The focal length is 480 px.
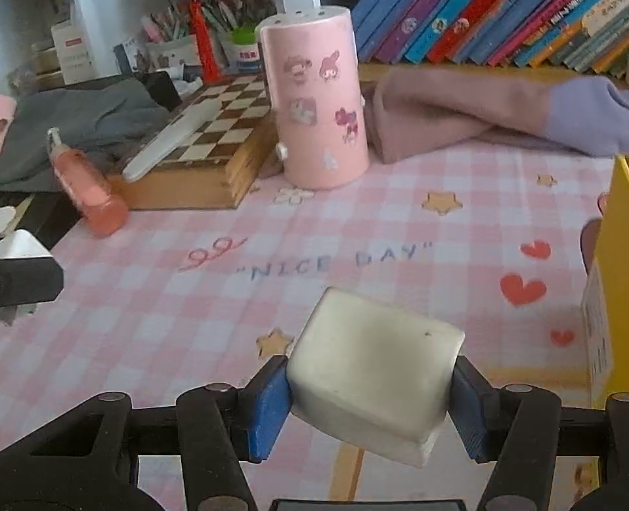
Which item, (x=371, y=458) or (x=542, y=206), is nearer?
(x=371, y=458)

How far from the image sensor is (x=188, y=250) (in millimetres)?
421

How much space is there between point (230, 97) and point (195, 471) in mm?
568

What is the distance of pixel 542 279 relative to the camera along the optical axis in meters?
0.324

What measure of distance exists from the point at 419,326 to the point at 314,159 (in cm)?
33.0

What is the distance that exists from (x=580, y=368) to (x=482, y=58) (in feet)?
1.476

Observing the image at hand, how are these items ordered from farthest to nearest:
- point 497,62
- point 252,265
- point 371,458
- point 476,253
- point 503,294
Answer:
1. point 497,62
2. point 252,265
3. point 476,253
4. point 503,294
5. point 371,458

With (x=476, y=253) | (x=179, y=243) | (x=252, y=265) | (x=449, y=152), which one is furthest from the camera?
(x=449, y=152)

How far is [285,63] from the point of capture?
1.275ft

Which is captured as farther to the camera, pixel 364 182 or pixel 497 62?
pixel 497 62

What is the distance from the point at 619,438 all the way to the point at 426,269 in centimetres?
29.2

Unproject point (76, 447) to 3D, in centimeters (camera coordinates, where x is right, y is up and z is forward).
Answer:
(-4.2, -3.3, 7.3)

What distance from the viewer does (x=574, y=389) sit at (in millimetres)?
249

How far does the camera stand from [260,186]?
1.594 ft

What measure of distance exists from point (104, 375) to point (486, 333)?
0.262 meters

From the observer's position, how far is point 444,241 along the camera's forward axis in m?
0.375

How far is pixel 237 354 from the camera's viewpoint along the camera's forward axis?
31.9 cm

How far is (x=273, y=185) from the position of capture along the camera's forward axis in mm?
482

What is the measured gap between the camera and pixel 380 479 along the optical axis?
23.4 centimetres

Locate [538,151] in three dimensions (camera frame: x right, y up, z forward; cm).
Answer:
(23.0, 10.8, 46.3)

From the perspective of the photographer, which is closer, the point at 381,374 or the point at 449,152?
the point at 381,374

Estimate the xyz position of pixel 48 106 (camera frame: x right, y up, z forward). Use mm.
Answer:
(-402, 217, 632)

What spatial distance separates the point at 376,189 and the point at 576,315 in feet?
0.722
